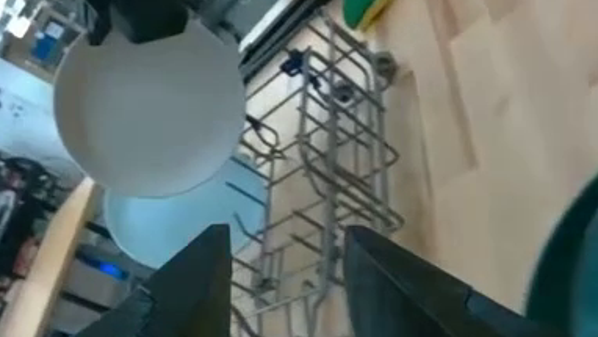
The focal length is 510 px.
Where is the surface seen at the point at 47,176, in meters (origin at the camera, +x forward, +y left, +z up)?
(2.888, 1.508, -0.048)

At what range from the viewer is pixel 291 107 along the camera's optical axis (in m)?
0.707

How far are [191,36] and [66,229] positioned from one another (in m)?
1.885

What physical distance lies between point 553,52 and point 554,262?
18.8 cm

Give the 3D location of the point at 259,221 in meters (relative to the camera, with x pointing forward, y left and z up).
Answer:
(0.568, 0.046, -0.059)

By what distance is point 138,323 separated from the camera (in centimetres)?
6.2

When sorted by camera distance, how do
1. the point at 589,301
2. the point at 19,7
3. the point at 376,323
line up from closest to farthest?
the point at 376,323 → the point at 589,301 → the point at 19,7

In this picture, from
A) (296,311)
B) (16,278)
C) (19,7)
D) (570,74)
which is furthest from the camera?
(19,7)

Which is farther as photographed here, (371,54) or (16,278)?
(16,278)

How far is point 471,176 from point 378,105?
159mm

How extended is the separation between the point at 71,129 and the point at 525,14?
1.385 feet

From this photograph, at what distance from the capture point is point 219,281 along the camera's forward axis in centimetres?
8.1

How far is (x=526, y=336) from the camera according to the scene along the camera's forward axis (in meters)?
0.065

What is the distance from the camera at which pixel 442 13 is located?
532mm

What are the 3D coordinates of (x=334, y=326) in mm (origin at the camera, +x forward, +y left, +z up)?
(437, -28, -133)

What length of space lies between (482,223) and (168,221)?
33.8 cm

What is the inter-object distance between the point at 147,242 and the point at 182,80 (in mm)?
181

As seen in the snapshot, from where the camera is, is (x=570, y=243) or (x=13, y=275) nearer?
(x=570, y=243)

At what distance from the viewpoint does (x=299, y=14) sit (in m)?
0.807

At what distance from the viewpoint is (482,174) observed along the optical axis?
39.8 centimetres

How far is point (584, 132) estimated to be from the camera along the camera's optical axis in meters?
0.348

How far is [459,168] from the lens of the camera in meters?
0.418

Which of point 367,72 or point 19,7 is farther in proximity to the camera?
point 19,7
